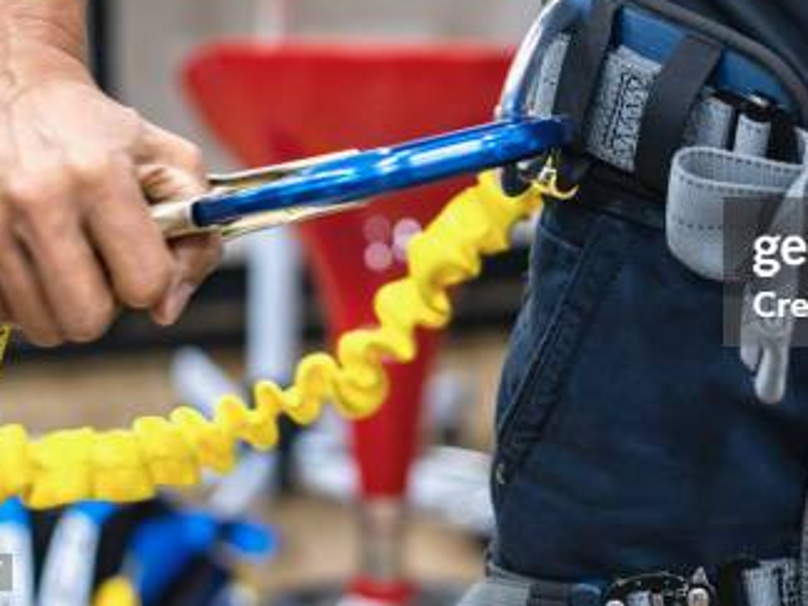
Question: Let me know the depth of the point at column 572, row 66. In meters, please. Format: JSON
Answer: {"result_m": 1.60}

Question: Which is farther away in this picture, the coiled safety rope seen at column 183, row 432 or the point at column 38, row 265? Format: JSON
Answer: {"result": "coiled safety rope seen at column 183, row 432"}

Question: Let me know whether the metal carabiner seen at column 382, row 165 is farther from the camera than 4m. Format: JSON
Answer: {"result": false}

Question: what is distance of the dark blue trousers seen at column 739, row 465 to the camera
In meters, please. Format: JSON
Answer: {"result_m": 1.57}

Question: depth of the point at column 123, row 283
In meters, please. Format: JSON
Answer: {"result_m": 1.45}

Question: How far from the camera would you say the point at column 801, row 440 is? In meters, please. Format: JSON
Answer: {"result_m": 1.58}

